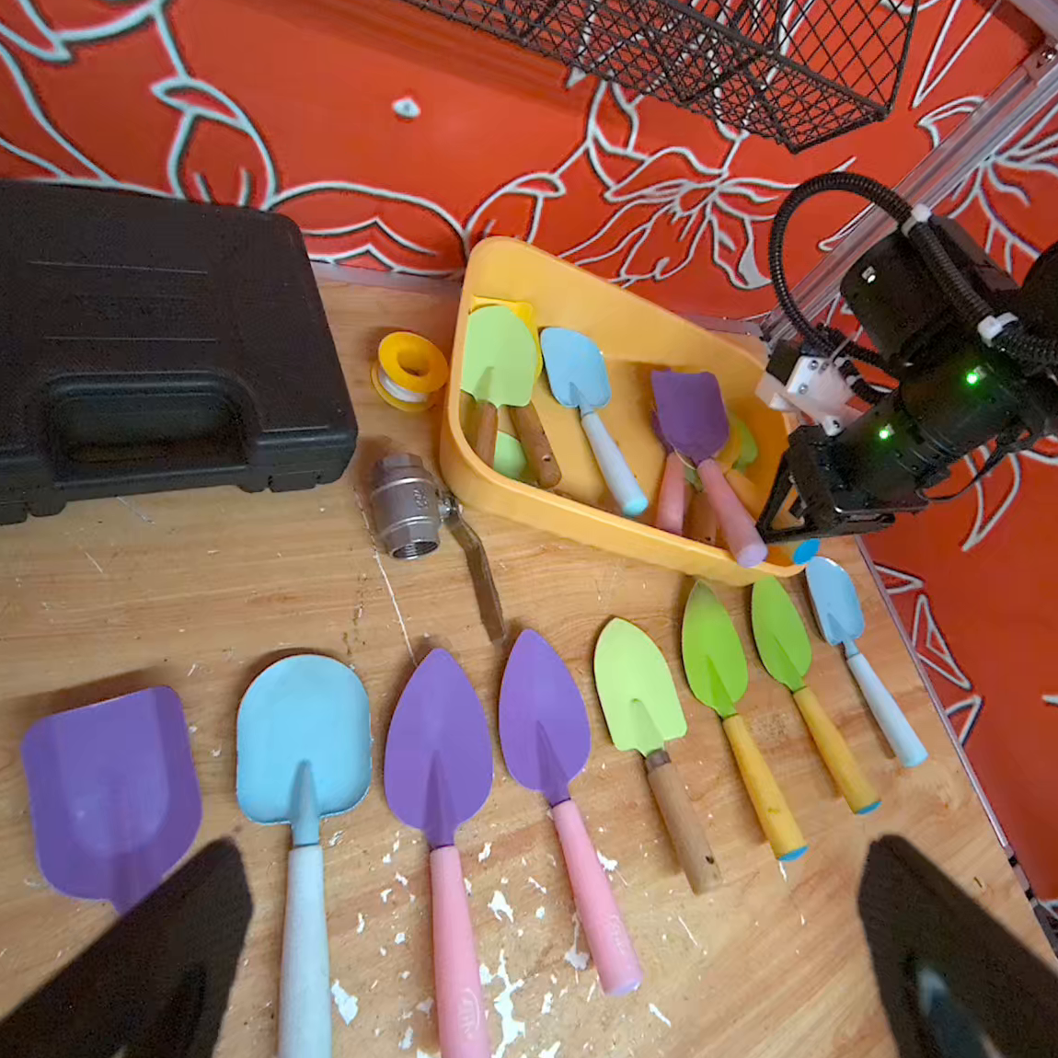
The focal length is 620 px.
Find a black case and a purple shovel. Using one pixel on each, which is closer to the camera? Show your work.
Black case: pixel (93, 346), depth ≈ 34.7 cm
Purple shovel: pixel (437, 745), depth ≈ 40.2 cm
Comparison: 34.7 < 40.2
Closer to the camera: black case
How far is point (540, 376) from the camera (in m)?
0.578
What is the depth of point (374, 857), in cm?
36.5
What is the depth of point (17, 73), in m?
0.371
